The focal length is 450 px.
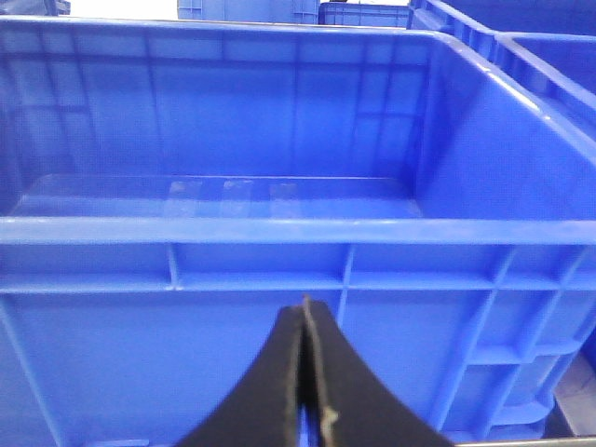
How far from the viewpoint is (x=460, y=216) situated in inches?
14.54

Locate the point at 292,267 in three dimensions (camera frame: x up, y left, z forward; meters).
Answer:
(-0.022, 0.003, 0.182)

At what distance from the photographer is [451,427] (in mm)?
260

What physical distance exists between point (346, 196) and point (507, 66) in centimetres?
18.5

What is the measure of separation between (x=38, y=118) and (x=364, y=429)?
47.4cm

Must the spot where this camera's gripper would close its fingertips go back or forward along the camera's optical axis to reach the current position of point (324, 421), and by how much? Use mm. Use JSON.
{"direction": "back", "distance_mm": 50}

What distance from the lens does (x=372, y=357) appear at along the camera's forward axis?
219mm

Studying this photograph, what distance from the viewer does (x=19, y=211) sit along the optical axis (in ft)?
1.395

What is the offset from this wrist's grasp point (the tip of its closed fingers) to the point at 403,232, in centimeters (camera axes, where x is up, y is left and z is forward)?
(2.5, -3.8, 5.6)

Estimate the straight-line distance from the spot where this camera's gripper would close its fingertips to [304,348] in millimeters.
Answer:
24

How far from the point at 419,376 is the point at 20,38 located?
421 millimetres

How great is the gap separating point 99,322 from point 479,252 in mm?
160

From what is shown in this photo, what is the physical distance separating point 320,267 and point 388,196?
0.303m

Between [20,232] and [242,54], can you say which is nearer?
[20,232]

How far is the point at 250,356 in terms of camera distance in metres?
0.214

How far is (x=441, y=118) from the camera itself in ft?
1.335

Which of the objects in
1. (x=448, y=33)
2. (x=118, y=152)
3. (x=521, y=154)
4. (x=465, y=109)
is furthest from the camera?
(x=448, y=33)

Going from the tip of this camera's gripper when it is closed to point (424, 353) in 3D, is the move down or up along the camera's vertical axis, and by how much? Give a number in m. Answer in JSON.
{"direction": "down", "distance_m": 0.035}

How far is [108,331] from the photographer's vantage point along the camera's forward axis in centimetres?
19.8

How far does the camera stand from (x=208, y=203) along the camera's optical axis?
449mm

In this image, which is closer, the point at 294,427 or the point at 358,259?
the point at 294,427

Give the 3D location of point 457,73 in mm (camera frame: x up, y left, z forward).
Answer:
(115, -128, 377)

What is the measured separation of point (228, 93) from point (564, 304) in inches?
13.18

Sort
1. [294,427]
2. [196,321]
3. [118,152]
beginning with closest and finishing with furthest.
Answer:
[294,427] < [196,321] < [118,152]

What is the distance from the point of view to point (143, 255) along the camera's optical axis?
171 mm

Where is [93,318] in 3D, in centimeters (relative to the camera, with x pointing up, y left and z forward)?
(-4.4, 8.7, 19.2)

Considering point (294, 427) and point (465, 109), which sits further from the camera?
point (465, 109)
